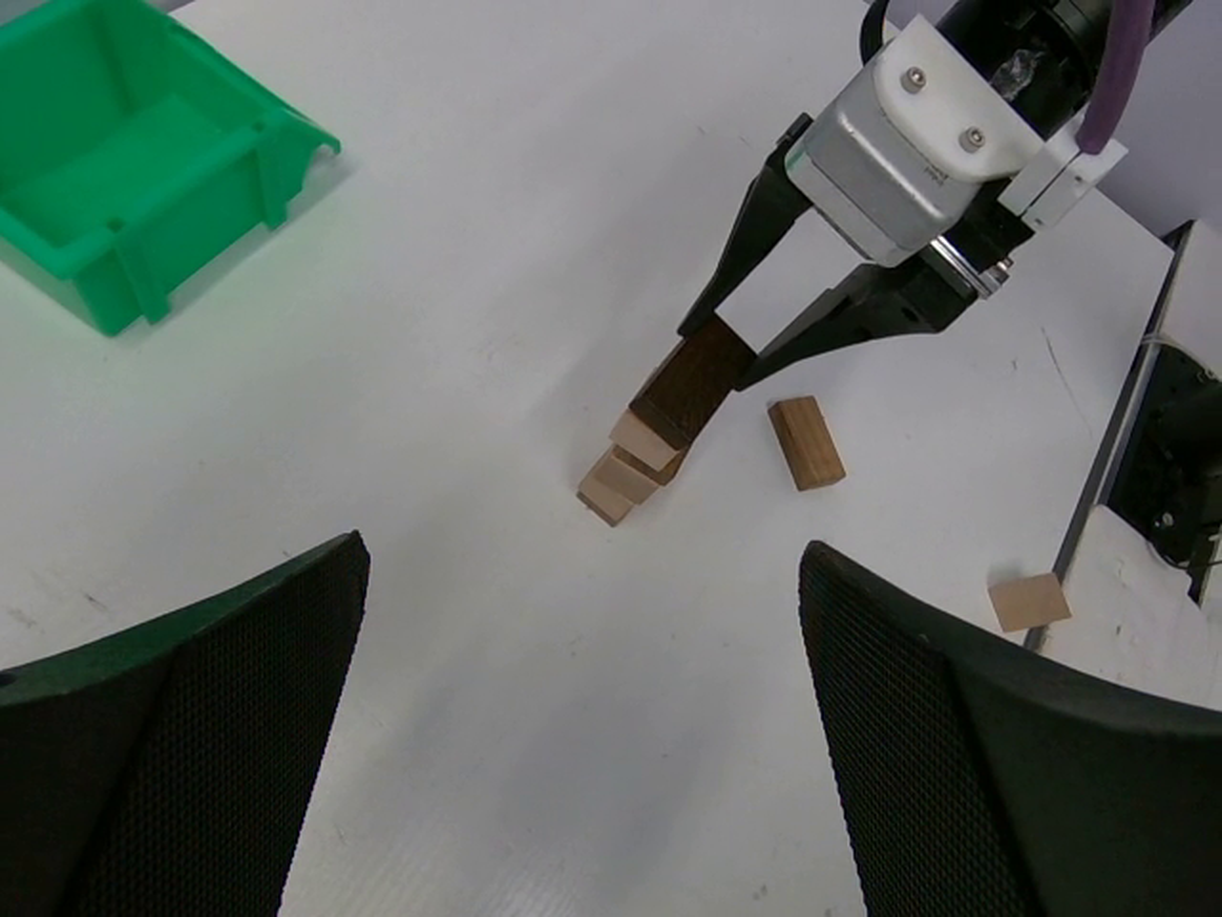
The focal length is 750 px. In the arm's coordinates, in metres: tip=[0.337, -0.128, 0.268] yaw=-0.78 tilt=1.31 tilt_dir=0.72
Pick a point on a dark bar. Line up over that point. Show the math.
Dark bar: at (692, 379)
Spot straight below the gripper: (463, 698)
Offset right in the picture: about 0.076 m
Offset up in the picture: about 0.122 m
Picture right, in the arm's axes = (cos(yaw), sin(yaw)) = (cos(-0.78), sin(-0.78)) = (0.711, -0.703)
Picture up, in the arm's axes = (-sin(yaw), cos(yaw)) = (0.703, 0.711)
Move = offset right * picture right + offset up * picture up = 0.076 * (0.711, -0.703) + 0.122 * (0.703, 0.711) = (0.140, 0.033) m
New position = tip + move = (0.337, -0.128) + (0.140, 0.033) = (0.477, -0.095) m
Length of the move = sqrt(0.140^2 + 0.033^2) = 0.144 m
Lined up before the move (within 0.02 m)? 0.144 >= 0.02, so no
